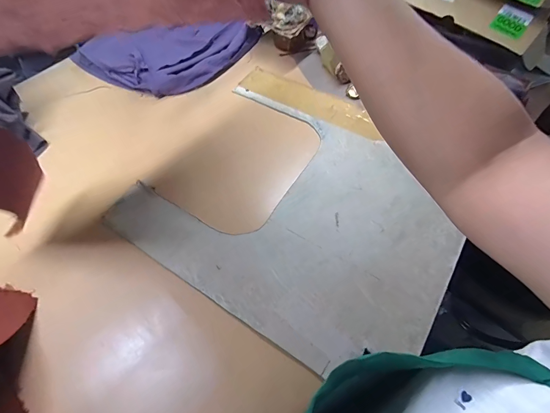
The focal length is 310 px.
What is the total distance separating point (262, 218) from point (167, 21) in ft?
1.16

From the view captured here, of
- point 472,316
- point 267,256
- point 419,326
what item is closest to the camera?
point 419,326

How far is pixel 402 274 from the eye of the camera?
1.462ft

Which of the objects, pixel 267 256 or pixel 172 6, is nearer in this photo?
pixel 172 6

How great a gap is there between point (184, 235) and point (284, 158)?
0.23 metres

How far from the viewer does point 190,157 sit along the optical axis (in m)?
0.60

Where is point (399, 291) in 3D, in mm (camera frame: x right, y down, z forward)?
(175, 119, 433)

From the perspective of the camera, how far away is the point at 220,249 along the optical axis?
0.49 m

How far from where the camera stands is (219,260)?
1.569ft

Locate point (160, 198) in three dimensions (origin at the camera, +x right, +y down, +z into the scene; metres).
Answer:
(-0.201, -0.014, 0.539)

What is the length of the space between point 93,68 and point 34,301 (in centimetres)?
54.7

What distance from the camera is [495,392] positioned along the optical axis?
0.20m

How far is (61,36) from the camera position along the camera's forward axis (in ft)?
0.49

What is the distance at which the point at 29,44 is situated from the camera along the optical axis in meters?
0.14

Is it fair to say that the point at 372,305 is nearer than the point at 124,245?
Yes

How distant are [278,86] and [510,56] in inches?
16.79

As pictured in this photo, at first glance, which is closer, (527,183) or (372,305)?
(527,183)

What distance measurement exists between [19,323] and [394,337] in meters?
0.52

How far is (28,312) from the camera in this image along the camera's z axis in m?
0.45

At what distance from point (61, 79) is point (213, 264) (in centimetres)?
63.8

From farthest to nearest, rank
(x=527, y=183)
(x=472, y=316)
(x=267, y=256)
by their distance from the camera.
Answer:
(x=472, y=316)
(x=267, y=256)
(x=527, y=183)

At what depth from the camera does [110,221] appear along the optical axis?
0.52 metres

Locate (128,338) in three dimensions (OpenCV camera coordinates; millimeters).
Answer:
(-203, 183, 426)
